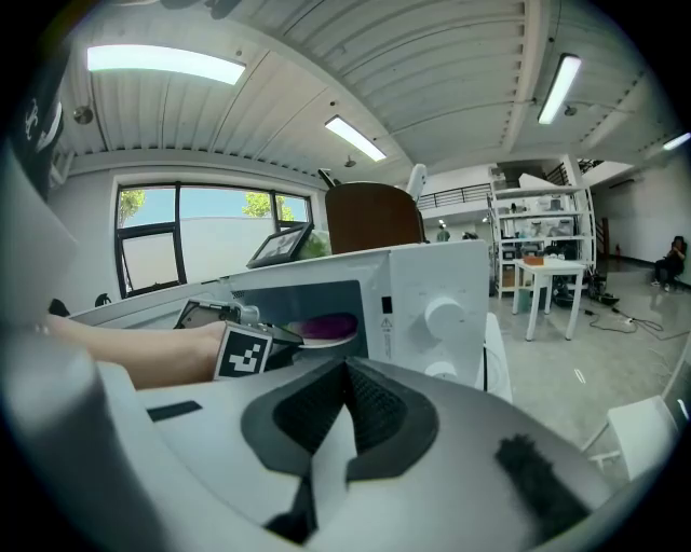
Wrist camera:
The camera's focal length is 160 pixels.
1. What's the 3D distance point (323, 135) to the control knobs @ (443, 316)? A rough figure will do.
Around 274 cm.
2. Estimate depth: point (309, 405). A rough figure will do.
Around 7 cm.
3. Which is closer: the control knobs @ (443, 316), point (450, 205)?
The control knobs @ (443, 316).
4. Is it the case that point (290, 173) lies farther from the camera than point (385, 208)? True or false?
True.
